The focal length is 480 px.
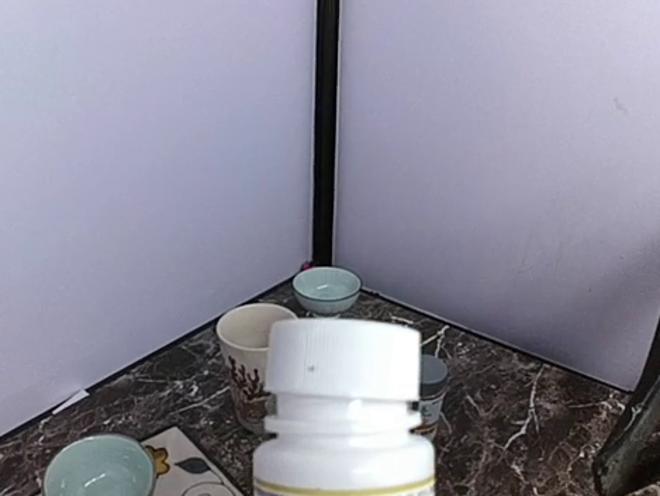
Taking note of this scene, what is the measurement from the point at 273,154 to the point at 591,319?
1.963 feet

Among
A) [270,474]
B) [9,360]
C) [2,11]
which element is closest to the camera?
[270,474]

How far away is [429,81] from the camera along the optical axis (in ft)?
2.453

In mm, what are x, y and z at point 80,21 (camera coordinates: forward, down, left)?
(491, -277, 302)

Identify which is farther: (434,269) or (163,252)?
(434,269)

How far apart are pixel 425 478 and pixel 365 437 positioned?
0.046 ft

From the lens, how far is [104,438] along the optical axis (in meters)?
0.439

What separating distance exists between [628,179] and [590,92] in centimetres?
13.4

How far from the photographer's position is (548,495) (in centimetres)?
45.7

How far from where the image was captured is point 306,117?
0.867m

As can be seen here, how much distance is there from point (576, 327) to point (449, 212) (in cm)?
28.9

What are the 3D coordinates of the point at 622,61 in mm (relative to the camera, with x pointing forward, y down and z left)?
(543, -259, -397)

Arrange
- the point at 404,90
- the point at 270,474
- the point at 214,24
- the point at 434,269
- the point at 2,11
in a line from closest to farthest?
the point at 270,474
the point at 2,11
the point at 214,24
the point at 404,90
the point at 434,269

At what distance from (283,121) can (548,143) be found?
17.39 inches

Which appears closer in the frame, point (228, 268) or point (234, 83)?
point (234, 83)

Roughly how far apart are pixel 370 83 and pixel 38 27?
1.814ft

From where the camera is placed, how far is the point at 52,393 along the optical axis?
578 millimetres

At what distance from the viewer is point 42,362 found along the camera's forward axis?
1.838 feet

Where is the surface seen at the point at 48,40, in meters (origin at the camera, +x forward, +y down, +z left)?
(0.467, -0.247, 0.330)

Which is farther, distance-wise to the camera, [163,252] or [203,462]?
[163,252]

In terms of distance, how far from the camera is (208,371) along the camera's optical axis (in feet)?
2.159

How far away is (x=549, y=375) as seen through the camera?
65.2cm

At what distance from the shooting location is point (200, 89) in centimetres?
66.8
